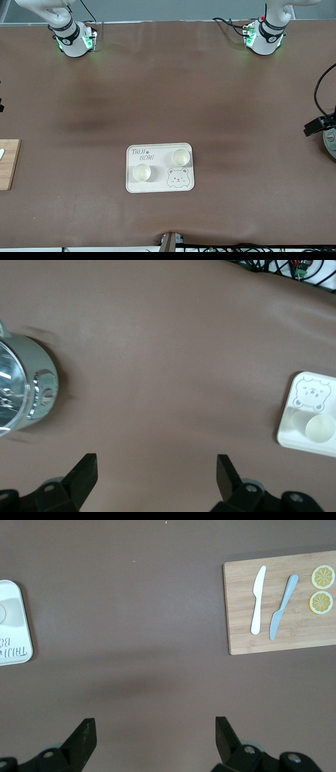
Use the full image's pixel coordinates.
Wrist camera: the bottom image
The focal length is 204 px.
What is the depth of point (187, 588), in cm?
53.2
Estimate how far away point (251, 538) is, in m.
0.52
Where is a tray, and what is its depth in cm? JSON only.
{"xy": [18, 632], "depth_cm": 54.6}
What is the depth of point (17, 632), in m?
0.55
